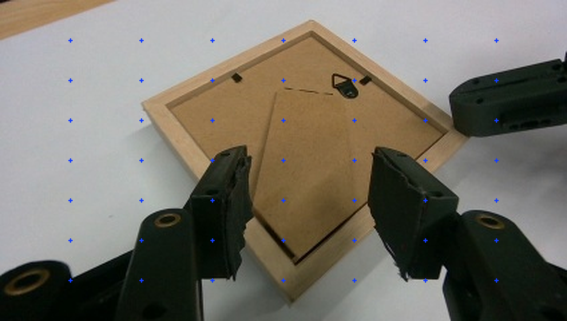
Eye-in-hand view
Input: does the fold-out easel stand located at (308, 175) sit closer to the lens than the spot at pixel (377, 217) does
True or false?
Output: false
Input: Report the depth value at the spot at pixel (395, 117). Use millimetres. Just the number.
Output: 153
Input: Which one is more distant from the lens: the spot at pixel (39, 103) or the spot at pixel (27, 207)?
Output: spot at pixel (39, 103)
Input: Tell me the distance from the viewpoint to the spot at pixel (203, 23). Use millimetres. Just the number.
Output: 235
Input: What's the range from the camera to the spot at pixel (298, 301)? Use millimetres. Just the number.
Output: 131
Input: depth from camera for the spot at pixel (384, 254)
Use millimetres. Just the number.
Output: 143
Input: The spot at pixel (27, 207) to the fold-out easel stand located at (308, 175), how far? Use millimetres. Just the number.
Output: 148
